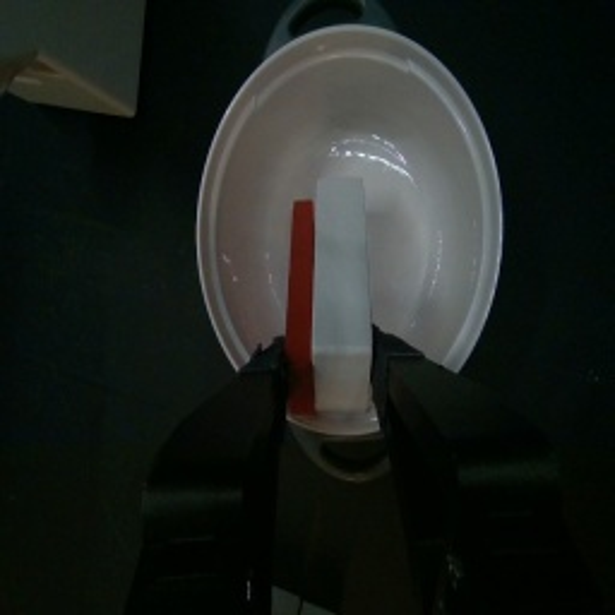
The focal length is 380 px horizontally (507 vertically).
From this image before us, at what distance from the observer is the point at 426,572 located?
0.323 feet

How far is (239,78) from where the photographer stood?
219 millimetres

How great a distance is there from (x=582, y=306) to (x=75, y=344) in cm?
30.2

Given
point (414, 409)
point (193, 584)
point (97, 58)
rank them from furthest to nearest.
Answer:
1. point (97, 58)
2. point (414, 409)
3. point (193, 584)

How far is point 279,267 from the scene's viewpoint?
20.1cm

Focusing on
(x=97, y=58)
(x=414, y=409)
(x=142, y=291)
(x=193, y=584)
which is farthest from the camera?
(x=142, y=291)

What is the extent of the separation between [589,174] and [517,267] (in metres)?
0.05

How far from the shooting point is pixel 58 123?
0.24 m

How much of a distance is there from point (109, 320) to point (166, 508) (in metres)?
0.20

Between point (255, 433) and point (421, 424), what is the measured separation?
3.9cm

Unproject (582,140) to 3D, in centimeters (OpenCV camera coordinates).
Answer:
(14.2, -6.4, 19.3)

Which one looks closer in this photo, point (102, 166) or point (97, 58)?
point (97, 58)

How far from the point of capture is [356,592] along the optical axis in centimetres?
21.9

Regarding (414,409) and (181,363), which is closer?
(414,409)

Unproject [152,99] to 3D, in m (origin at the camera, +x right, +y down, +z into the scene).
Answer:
(-0.096, -0.094, 0.228)

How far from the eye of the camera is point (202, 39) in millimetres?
222

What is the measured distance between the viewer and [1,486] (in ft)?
0.86

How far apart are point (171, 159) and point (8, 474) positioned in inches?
7.97

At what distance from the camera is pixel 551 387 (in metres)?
0.20

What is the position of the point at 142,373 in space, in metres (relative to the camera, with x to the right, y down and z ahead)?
(-0.105, 0.032, 0.236)

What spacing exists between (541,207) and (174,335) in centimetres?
21.6

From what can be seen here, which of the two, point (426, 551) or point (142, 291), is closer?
point (426, 551)

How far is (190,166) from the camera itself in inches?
8.92
